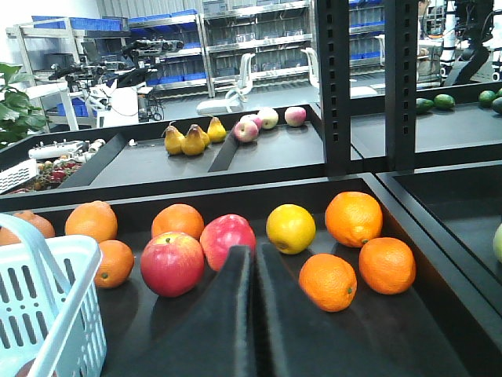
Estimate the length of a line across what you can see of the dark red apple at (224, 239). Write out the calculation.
Actual size ≈ 8.2 cm
Edge pixels: (203, 251), (250, 227)
Apparent size = √((250 - 203)² + (251 - 227)²) = 53 px
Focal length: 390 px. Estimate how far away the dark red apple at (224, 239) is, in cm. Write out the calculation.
Depth = focal length × actual size / apparent size = 390 × 8.2 / 53 = 60.3 cm
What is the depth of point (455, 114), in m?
1.366
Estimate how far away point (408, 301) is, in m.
0.534
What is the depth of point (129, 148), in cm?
145.2
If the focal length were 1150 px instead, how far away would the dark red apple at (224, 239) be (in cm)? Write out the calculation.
Depth = focal length × actual size / apparent size = 1150 × 8.2 / 53 = 177.9 cm
